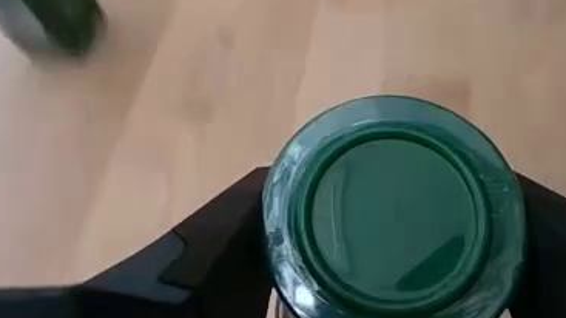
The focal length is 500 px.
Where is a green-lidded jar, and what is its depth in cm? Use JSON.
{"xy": [397, 210], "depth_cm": 7.8}
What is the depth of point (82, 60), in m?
0.31
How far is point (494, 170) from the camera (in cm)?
8.2
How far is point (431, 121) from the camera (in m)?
0.08
